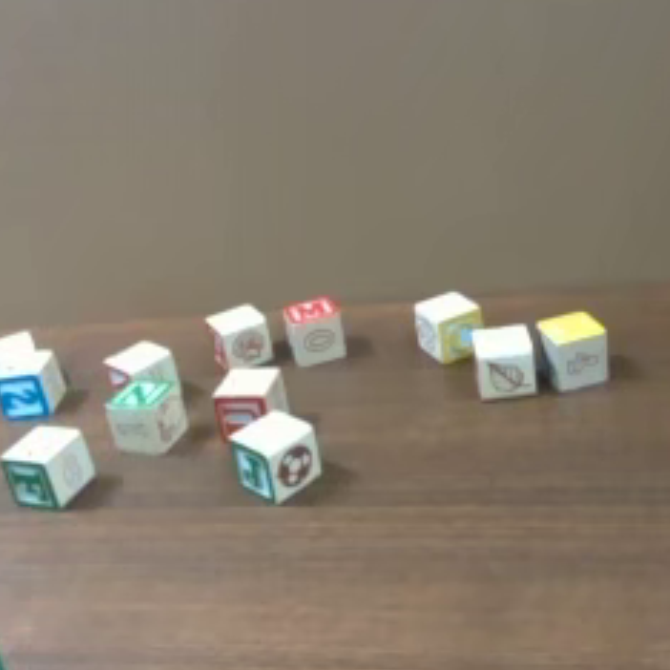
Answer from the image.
The pale wooden cube at (273, 445) less wide than 70 mm? -> Yes.
The pale wooden cube at (273, 445) — depth? In millimetres, please. Just the number. -> 442
dist the red-faced cube at (247, 393) to the pale wooden cube at (273, 445)? In millimetres, please. Just the number. -> 55
